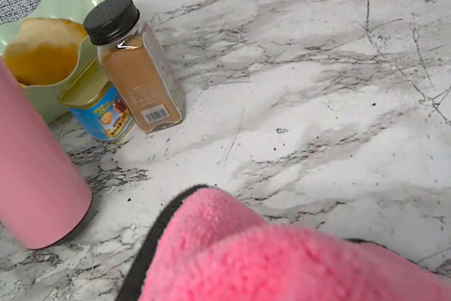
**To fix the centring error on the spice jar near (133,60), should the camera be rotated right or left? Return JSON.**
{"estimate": "left"}

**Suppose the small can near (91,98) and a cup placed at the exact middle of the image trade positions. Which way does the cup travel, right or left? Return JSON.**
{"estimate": "left"}

